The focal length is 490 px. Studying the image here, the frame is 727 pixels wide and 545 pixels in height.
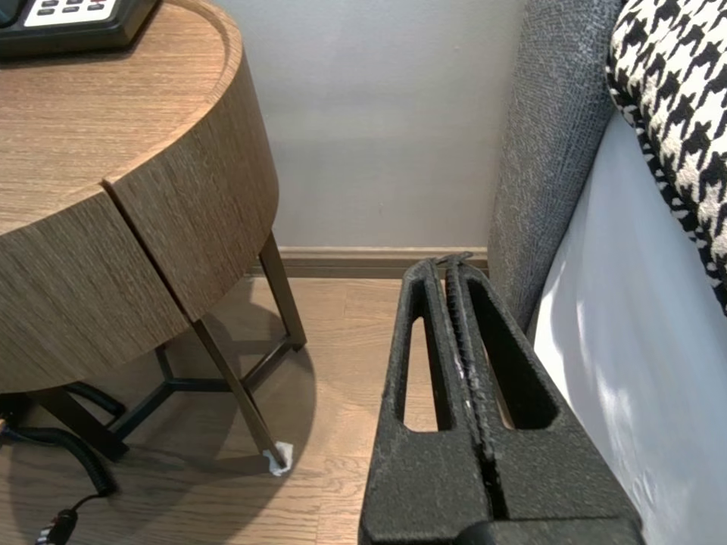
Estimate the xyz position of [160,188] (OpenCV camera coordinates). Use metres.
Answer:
(-0.140, -0.058, 0.337)

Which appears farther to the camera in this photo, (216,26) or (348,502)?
(348,502)

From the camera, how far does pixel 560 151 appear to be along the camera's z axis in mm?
387

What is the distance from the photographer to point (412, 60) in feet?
2.21

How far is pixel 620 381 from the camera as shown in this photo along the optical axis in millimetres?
341

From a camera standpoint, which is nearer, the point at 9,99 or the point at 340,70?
the point at 9,99

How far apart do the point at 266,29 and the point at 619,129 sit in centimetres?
51.0

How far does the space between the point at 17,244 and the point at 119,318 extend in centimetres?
9.7

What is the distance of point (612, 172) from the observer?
1.157 feet

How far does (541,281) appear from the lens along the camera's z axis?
1.802 feet

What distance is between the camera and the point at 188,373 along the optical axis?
901mm

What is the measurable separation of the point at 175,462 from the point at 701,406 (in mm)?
831

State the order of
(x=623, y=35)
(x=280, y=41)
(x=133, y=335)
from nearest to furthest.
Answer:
(x=623, y=35) < (x=133, y=335) < (x=280, y=41)

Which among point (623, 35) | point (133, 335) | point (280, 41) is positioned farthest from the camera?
point (280, 41)

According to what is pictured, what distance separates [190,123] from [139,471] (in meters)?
0.73

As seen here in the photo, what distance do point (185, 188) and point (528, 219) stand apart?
1.097 feet

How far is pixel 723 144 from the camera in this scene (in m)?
0.20

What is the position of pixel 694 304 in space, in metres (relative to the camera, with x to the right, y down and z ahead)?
(0.180, 0.017, 0.260)

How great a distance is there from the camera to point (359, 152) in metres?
0.82

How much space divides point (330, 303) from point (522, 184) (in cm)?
59.7

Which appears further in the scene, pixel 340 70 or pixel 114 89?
pixel 340 70

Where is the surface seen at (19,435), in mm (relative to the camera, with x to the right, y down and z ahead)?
(-574, 273, 810)

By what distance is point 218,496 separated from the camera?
813 millimetres
